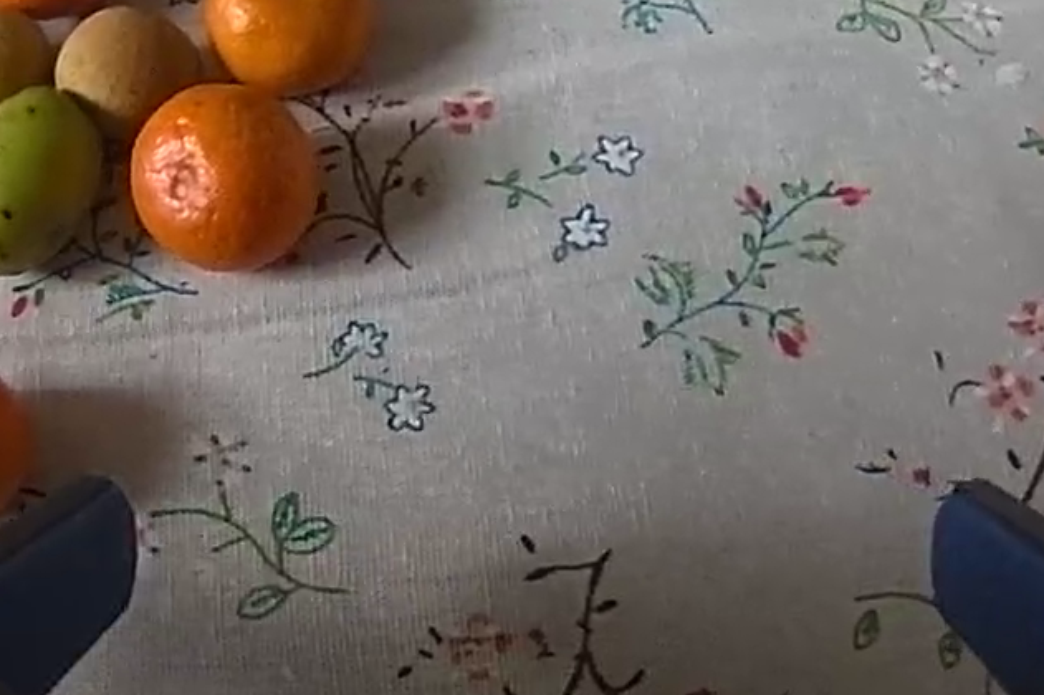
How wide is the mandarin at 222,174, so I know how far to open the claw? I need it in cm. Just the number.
3.3
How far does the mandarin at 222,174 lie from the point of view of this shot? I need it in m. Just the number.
0.201
